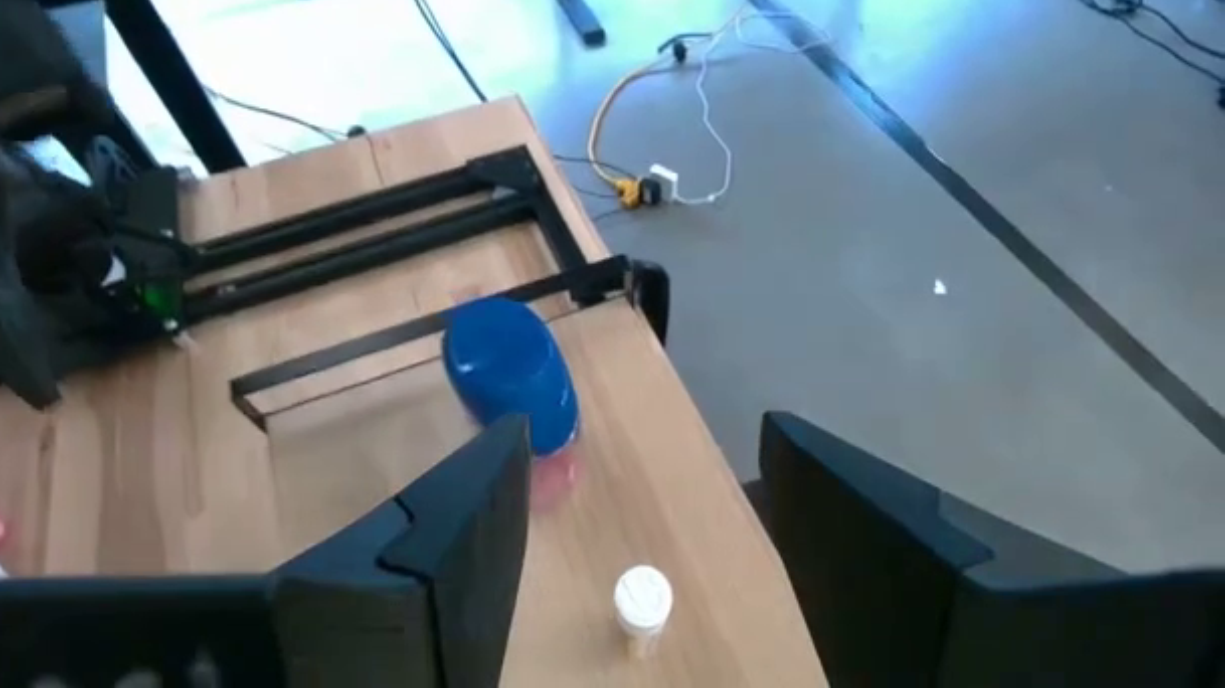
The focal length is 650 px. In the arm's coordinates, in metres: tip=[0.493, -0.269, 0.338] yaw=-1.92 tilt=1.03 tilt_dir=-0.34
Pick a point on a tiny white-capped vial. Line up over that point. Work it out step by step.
Tiny white-capped vial: pixel (642, 596)
Going straight down, the gripper lands at: (637, 617)
Offset right in the picture ≈ 0.001 m
Offset up in the picture ≈ 0.006 m
Picture right, in the arm's axes = (cos(yaw), sin(yaw)) = (cos(-1.92), sin(-1.92)) = (-0.342, -0.940)
Picture up, in the arm's axes = (-sin(yaw), cos(yaw)) = (0.940, -0.342)
Move = offset right * picture right + offset up * picture up = 0.001 * (-0.342, -0.940) + 0.006 * (0.940, -0.342) = (0.005, -0.003) m
New position = tip + move = (0.493, -0.269) + (0.005, -0.003) = (0.498, -0.272) m
Length of the move = sqrt(0.005^2 + (-0.003)^2) = 0.006 m
Lined up to begin with (within 0.02 m)? 0.006 < 0.02, so yes
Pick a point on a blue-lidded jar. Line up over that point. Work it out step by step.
Blue-lidded jar: pixel (503, 359)
Going straight down, the gripper lands at: (637, 617)
Offset right in the picture ≈ -0.046 m
Offset up in the picture ≈ 0.081 m
Picture right, in the arm's axes = (cos(yaw), sin(yaw)) = (cos(-1.92), sin(-1.92)) = (-0.342, -0.940)
Picture up, in the arm's axes = (-sin(yaw), cos(yaw)) = (0.940, -0.342)
Move = offset right * picture right + offset up * picture up = -0.046 * (-0.342, -0.940) + 0.081 * (0.940, -0.342) = (0.092, 0.016) m
New position = tip + move = (0.493, -0.269) + (0.092, 0.016) = (0.585, -0.253) m
Length of the move = sqrt(0.092^2 + 0.016^2) = 0.093 m
Lined up to begin with (within 0.02 m)? 0.093 >= 0.02, so no
